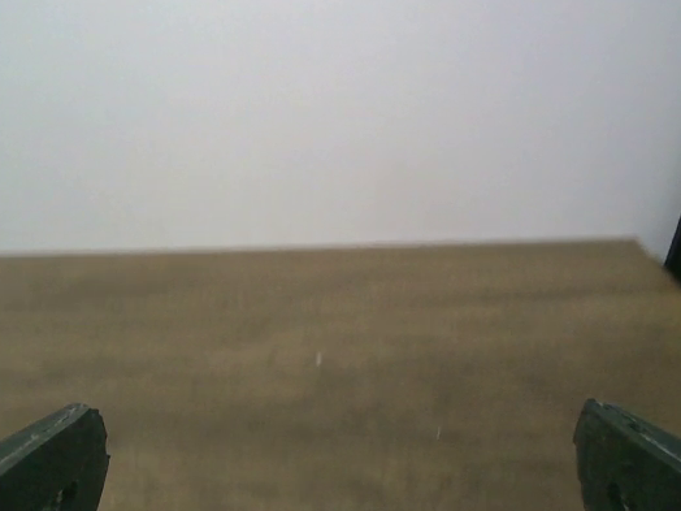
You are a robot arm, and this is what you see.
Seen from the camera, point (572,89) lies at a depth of 443 millimetres.
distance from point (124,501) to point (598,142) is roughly 471 millimetres
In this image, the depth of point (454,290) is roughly 447 millimetres.
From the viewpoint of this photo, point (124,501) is 286 millimetres away.
